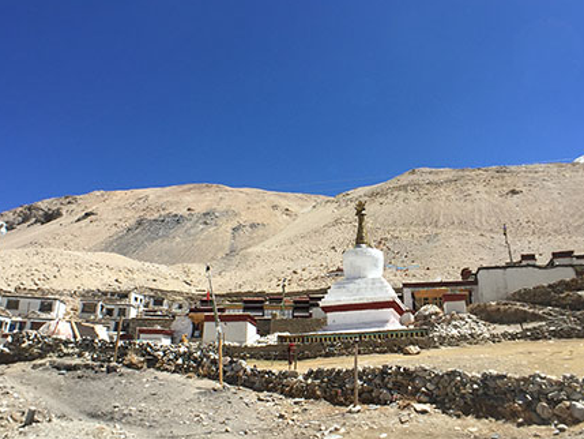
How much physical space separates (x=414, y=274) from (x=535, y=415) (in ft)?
118

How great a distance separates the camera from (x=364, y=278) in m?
23.1

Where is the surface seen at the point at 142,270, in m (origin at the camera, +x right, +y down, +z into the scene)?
(-15.91, 5.46, 53.44)

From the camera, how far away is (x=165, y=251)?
77364 millimetres

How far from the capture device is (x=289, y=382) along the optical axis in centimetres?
1164

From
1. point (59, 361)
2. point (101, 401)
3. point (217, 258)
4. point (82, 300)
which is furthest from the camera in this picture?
point (217, 258)

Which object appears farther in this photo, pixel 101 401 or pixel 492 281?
pixel 492 281

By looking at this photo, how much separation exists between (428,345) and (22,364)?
1310 cm

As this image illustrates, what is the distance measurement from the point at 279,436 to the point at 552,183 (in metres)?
73.2

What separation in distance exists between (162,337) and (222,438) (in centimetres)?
1662

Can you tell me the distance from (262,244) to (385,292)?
169 ft

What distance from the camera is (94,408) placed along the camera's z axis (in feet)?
37.4

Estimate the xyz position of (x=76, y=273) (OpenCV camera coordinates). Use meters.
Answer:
(-19.44, 4.89, 45.73)

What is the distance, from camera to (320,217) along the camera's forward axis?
79.1 metres

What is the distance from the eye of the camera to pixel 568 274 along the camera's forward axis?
951 inches

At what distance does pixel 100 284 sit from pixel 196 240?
3465cm

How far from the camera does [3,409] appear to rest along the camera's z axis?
11127 millimetres

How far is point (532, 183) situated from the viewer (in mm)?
71392

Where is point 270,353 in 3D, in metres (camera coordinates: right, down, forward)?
(-0.76, 4.83, 17.83)

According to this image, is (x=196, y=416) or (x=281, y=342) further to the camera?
(x=281, y=342)

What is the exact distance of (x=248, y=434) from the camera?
9.32 metres

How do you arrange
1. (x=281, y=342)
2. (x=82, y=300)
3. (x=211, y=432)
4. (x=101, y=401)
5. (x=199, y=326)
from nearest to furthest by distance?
(x=211, y=432)
(x=101, y=401)
(x=281, y=342)
(x=199, y=326)
(x=82, y=300)

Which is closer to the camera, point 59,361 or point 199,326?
point 59,361
